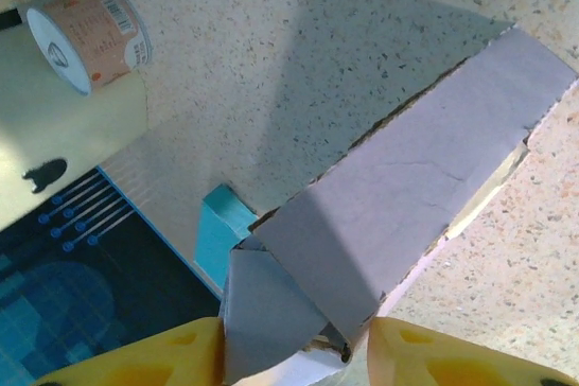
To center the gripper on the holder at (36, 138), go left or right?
left

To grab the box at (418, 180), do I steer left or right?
right

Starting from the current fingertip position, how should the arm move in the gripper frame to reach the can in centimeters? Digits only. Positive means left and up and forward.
+15.7, +3.4, +26.2

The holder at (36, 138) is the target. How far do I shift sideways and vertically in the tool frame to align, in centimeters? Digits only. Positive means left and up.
+22.0, -4.7

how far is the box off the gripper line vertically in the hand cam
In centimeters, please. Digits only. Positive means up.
+2.7

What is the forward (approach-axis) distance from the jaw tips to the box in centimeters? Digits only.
2.7

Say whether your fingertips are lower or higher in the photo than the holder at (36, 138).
lower

